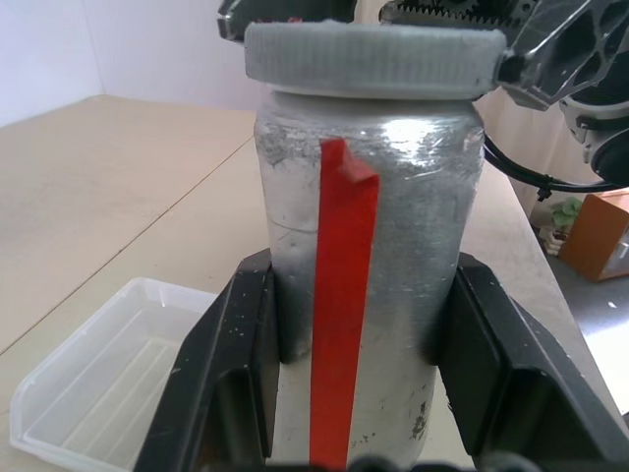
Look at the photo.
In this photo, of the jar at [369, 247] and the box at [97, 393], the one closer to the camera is the jar.
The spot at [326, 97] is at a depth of 6.2 centimeters.
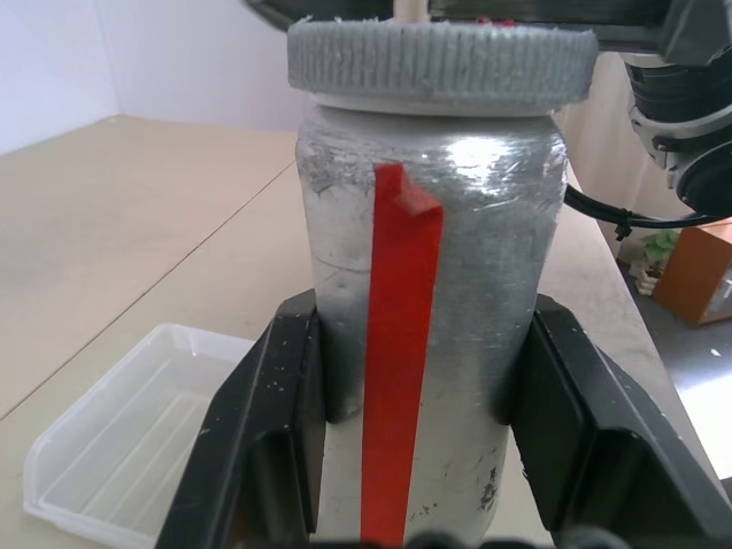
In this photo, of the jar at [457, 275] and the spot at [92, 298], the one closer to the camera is the jar at [457, 275].
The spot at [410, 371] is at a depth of 6.9 centimeters.
